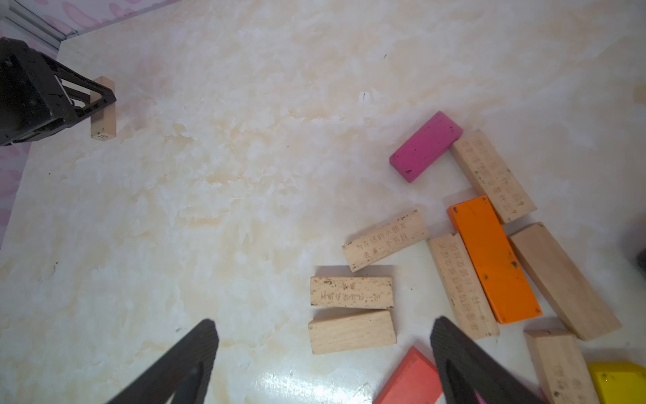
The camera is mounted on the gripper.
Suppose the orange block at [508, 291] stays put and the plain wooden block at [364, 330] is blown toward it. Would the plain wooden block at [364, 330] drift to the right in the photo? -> yes
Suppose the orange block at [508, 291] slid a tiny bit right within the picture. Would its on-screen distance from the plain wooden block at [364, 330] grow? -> yes
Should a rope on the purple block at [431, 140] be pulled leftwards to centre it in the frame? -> yes
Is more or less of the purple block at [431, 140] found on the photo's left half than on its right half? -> less
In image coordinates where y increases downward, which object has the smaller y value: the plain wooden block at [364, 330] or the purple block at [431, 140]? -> the purple block
